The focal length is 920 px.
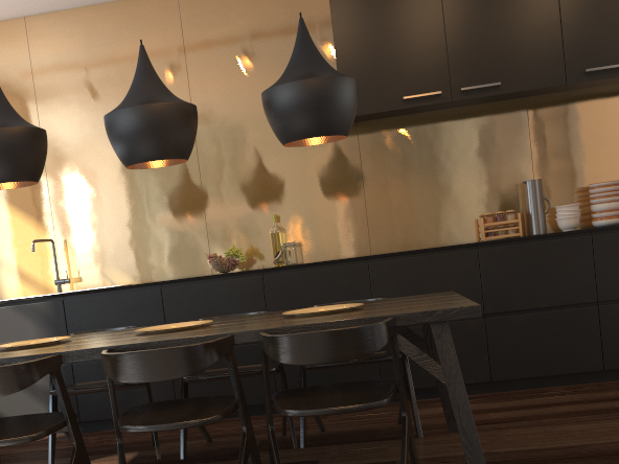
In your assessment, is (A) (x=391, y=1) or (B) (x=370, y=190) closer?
(A) (x=391, y=1)

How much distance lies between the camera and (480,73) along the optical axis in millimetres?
5721

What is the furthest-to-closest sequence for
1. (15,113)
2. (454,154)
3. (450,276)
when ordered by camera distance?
(454,154)
(450,276)
(15,113)

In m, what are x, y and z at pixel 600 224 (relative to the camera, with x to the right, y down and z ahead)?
(1.76, -0.03, 5.86)

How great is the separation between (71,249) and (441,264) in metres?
2.56

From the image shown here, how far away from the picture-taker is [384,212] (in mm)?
6214

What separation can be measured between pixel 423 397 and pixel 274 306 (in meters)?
1.04

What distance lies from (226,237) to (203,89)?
3.28 ft

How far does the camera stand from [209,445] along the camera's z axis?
15.6 feet

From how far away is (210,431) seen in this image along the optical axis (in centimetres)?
520

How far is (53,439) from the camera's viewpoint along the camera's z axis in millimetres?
4612

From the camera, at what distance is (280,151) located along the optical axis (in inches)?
247

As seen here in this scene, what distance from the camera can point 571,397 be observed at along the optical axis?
506cm

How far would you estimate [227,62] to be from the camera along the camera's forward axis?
6.30 metres

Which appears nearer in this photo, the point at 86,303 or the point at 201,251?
the point at 86,303

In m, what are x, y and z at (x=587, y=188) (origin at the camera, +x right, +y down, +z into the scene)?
(1.75, -0.26, 6.14)

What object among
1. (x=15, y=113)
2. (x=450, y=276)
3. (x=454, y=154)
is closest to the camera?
(x=15, y=113)

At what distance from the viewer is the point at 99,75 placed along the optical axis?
635 cm

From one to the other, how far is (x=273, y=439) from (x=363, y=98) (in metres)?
2.83

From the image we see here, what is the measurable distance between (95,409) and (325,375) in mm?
1450

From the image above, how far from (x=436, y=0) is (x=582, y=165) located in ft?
4.66

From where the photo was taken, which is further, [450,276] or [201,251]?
[201,251]

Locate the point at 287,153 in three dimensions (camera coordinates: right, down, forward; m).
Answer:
(-0.15, -0.52, 6.26)
